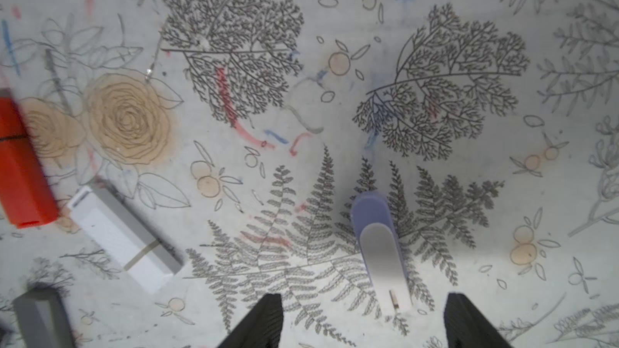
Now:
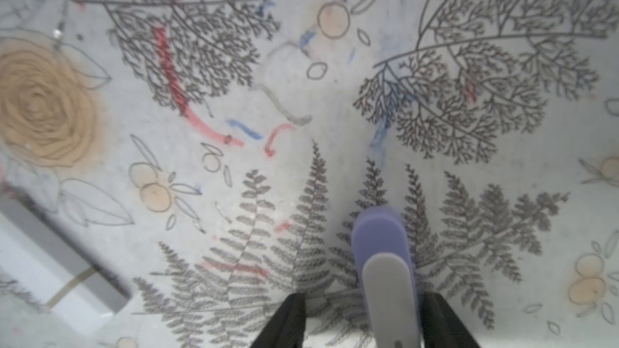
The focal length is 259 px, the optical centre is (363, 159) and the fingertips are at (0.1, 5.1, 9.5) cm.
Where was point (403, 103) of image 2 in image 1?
[387, 118]
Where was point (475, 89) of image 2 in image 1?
[435, 109]
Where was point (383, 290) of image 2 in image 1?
[376, 251]
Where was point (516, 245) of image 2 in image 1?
[470, 220]
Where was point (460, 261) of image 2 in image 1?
[430, 232]
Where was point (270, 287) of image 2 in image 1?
[290, 254]
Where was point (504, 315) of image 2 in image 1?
[465, 274]
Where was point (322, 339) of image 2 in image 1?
[329, 296]
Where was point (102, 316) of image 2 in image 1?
[165, 276]
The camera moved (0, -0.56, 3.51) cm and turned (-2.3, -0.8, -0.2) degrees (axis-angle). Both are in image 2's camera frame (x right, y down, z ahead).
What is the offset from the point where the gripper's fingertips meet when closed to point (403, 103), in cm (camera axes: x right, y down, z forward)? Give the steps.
Match in image 1: (387, 118)
Lens distortion: small
With the camera's turn undone = (387, 118) rotated by (2.3, 0.8, 0.2) degrees = (391, 107)
Shift in x = 391 - 403 = -12 px
Pixels from centre = 391 - 363 = 28 px
Depth = (focal length * move right - pixels from centre * move ahead) / shift = (259 * 0 - 28 * 3.51) / (-12) = (0 - 98.28) / (-12) = -98.28 / (-12) = 8.2 cm
Right of the camera: about 1.3 cm
Down from the camera: about -1.6 cm
Offset = (right, down, depth) - fingertips = (1.3, -1.6, 8.2) - (0.1, 5.1, 9.5) = (1.2, -6.7, -1.3) cm
Between the fingers? no
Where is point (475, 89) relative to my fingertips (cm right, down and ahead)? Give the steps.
Match in image 1: (435, 109)
Lens distortion: small
With the camera's turn undone = (435, 109) rotated by (2.3, 0.8, 0.2) degrees = (440, 98)
Shift in x = 440 - 475 = -35 px
Pixels from centre = 440 - 363 = 77 px
Depth = (focal length * move right - pixels from centre * move ahead) / shift = (259 * 0 - 77 * 3.51) / (-35) = (0 - 270.27) / (-35) = -270.27 / (-35) = 7.7 cm
Right of the camera: about 3.3 cm
Down from the camera: about -1.9 cm
Offset = (right, down, depth) - fingertips = (3.3, -1.9, 7.7) - (0.1, 5.1, 9.5) = (3.2, -7.0, -1.8) cm
Between the fingers? no
